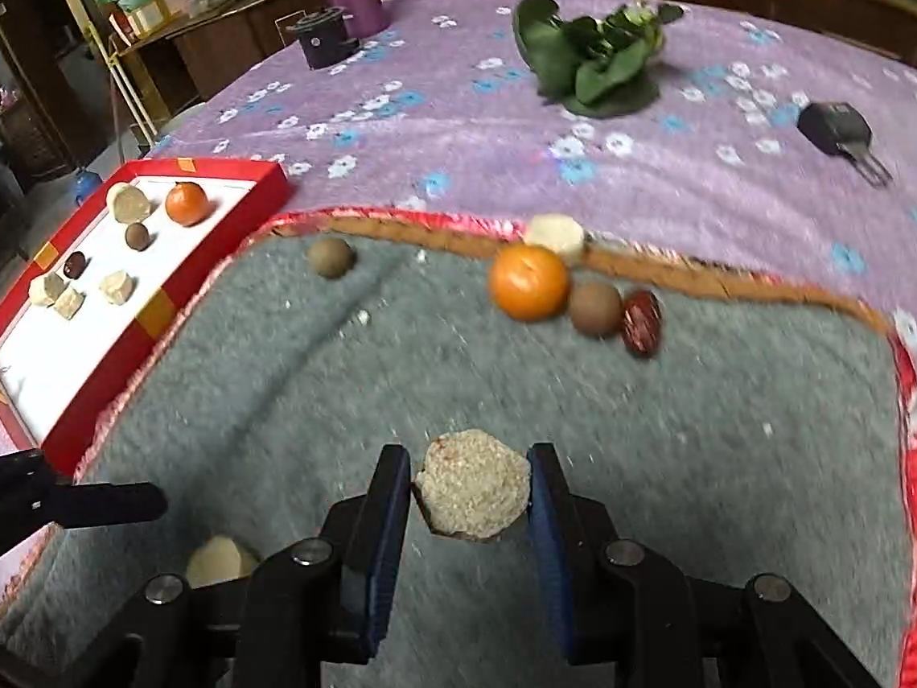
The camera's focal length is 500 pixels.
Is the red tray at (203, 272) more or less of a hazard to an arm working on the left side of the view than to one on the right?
more
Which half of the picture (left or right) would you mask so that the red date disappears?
right
